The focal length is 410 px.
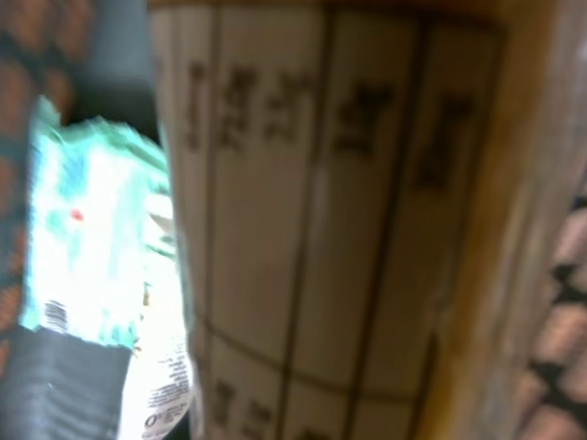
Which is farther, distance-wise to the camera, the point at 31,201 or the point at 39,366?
the point at 39,366

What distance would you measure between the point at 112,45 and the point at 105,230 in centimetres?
8.8

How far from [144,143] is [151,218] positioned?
0.113ft

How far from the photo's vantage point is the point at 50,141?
18.5 centimetres

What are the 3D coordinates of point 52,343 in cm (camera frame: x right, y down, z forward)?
(-14.4, 7.4, 24.5)

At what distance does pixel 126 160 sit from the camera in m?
0.186

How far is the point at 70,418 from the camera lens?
0.263m

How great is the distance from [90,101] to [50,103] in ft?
0.067

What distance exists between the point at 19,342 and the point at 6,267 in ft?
0.194

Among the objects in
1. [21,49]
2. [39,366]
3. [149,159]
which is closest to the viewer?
[21,49]

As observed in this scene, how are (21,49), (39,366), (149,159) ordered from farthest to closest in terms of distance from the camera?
(39,366) > (149,159) > (21,49)

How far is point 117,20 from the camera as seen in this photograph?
0.188m

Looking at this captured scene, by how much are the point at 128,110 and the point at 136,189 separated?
1.64 inches

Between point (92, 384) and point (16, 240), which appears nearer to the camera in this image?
point (16, 240)

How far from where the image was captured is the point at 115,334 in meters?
0.217

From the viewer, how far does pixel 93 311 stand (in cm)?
21.1

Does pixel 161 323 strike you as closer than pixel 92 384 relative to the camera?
Yes

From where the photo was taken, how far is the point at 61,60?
0.580 ft

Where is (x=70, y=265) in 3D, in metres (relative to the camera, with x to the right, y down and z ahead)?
(-0.111, 0.023, 0.204)

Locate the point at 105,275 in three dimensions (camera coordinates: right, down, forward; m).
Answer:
(-0.094, 0.028, 0.204)

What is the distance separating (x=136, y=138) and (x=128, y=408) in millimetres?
127

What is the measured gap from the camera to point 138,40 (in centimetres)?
19.1

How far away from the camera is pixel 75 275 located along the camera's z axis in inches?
8.08
